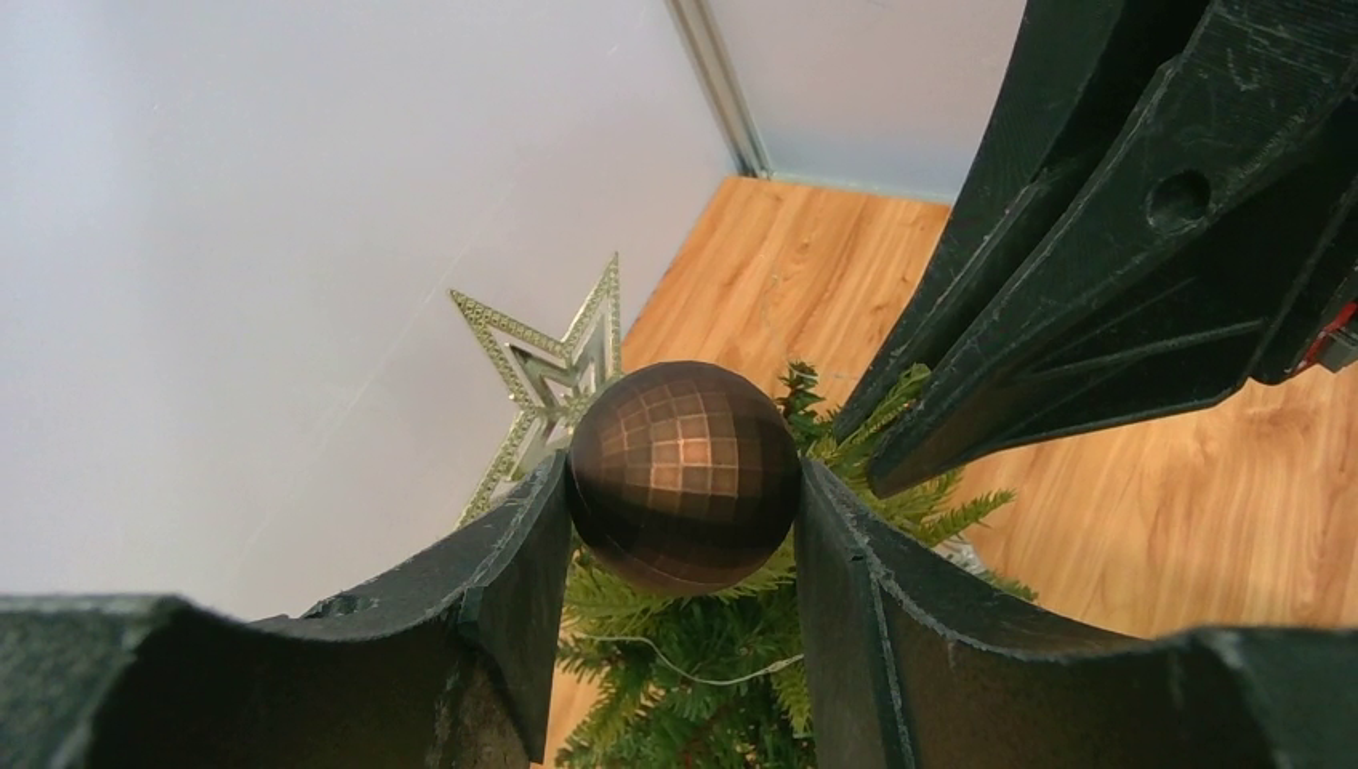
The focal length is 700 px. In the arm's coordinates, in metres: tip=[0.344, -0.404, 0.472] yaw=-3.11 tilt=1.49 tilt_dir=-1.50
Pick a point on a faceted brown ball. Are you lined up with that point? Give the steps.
Faceted brown ball: pixel (686, 465)
Spot straight below the gripper: (685, 472)
Gap right in the picture ≈ 0.009 m
Gap up in the picture ≈ -0.010 m
Picture right, in the arm's axes = (cos(yaw), sin(yaw)) = (cos(-3.11), sin(-3.11)) = (-1.000, -0.032)
Picture up, in the arm's axes = (-sin(yaw), cos(yaw)) = (0.032, -1.000)
Move = gap right × picture right + gap up × picture up = 0.009 × (-1.000, -0.032) + (-0.010) × (0.032, -1.000) = (-0.009, 0.010) m
Goal = tip + move = (0.344, -0.404) + (-0.009, 0.010) = (0.335, -0.394) m
Distance to move = √((-0.009)² + 0.010²) = 0.013 m
Lined up (within 0.02 m)? 0.013 < 0.02, so yes
